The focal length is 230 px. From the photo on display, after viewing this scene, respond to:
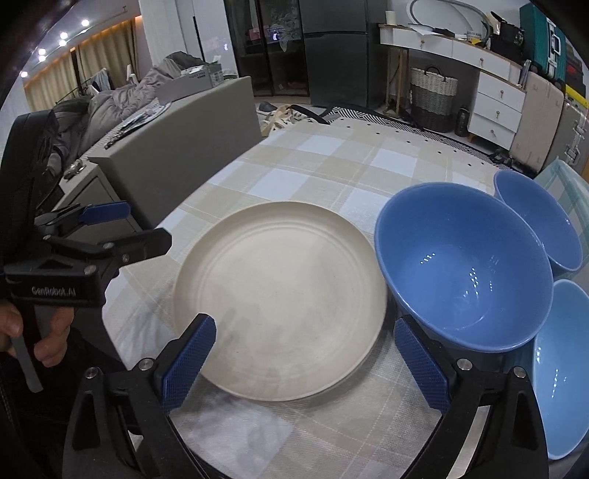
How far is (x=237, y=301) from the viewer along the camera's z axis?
218 mm

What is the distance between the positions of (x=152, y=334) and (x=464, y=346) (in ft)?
0.963

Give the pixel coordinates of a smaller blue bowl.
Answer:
[534,221]

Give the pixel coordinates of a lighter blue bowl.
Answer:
(560,369)

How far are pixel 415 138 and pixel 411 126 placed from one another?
0.207 metres

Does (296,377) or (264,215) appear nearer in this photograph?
(296,377)

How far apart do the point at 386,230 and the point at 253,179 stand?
10.36 inches

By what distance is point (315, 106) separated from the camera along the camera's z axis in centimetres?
155.5

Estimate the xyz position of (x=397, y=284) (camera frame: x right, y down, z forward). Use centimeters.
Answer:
(8.0, 2.6, 18.3)

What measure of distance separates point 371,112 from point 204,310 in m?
1.675

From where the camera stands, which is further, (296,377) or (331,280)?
(331,280)

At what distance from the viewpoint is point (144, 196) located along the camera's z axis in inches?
14.81

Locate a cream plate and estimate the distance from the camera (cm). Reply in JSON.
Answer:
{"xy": [287, 273], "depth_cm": 23.4}

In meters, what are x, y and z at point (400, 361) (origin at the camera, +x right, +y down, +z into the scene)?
(0.085, 0.095, 0.173)

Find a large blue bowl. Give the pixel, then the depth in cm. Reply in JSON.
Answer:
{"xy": [464, 265], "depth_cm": 19.6}

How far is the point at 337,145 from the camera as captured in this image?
1.323 feet

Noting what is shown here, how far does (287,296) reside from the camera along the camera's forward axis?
220 mm

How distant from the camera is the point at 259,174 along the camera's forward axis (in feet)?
1.199

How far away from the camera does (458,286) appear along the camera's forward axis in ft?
0.627

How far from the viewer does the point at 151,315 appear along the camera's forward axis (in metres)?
0.224

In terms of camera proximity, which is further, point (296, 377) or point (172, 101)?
point (172, 101)
